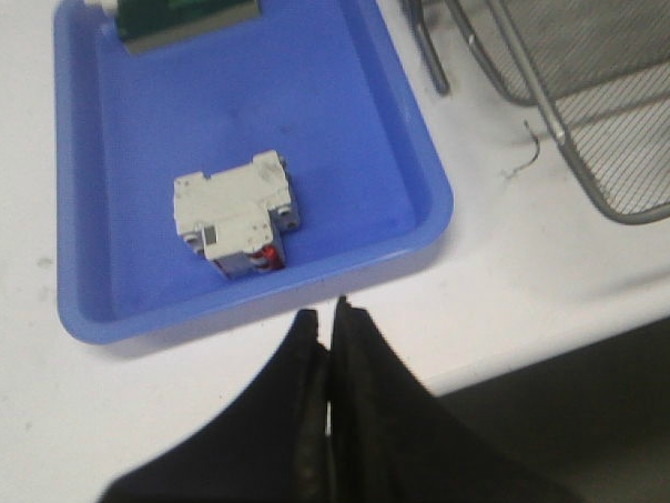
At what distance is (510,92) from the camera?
1.110ft

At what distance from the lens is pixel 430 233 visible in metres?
0.327

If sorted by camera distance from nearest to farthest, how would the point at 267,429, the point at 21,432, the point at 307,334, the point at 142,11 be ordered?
the point at 267,429 < the point at 307,334 < the point at 21,432 < the point at 142,11

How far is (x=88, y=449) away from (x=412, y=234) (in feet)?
0.769

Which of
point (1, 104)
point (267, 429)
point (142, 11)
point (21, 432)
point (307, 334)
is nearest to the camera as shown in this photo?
point (267, 429)

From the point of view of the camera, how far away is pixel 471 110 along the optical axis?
0.393 metres

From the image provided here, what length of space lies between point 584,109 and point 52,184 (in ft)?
1.315

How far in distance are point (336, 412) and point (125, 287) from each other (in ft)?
1.001

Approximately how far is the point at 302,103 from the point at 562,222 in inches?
8.19

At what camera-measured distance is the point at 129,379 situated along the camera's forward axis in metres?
0.351

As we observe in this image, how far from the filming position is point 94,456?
335mm

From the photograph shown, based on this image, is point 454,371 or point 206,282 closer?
point 454,371

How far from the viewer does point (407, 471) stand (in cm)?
6.3

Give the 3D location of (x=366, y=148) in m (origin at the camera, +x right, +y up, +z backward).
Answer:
(0.023, 0.075, -0.391)

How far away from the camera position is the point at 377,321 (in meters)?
0.341

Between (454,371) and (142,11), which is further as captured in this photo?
(142,11)

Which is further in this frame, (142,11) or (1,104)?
(1,104)

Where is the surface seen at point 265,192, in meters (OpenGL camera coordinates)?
(-0.044, 0.038, -0.347)

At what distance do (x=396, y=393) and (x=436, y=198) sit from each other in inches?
10.33

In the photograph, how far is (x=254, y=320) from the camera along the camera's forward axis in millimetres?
352

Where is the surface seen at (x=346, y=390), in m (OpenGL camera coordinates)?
(0.002, -0.024, -0.095)

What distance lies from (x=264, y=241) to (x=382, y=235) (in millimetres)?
80

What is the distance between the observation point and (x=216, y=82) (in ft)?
1.444
